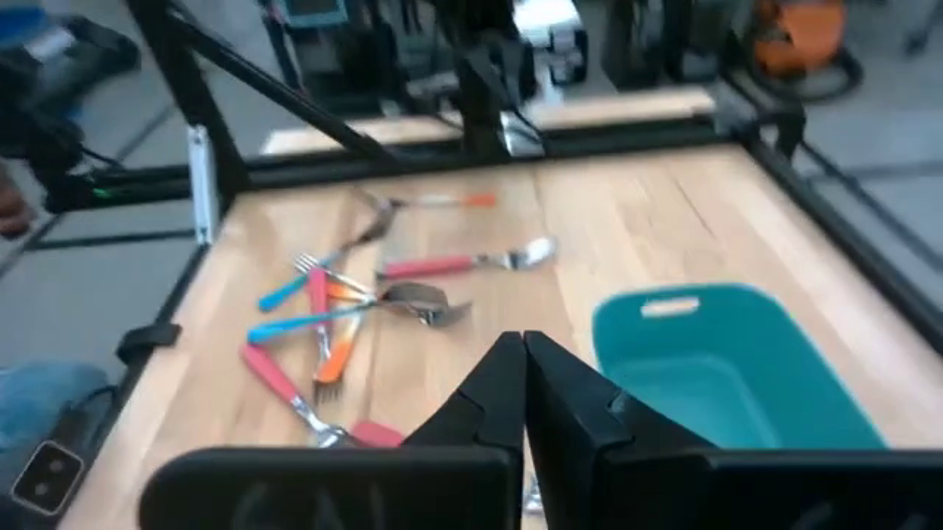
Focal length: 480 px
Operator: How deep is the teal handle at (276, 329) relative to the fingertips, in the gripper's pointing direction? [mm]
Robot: 309 millimeters
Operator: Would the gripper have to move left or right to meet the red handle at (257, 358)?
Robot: left
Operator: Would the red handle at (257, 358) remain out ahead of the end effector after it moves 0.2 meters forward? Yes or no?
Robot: yes
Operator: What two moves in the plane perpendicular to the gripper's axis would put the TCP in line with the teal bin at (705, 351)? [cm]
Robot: right 18.3 centimeters, then down 15.3 centimeters
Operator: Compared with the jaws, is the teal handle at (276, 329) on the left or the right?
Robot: left
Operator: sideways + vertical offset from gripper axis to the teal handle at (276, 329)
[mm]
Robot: left 202 millimeters, then down 162 millimeters
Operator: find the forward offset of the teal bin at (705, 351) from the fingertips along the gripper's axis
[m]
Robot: 0.255 meters
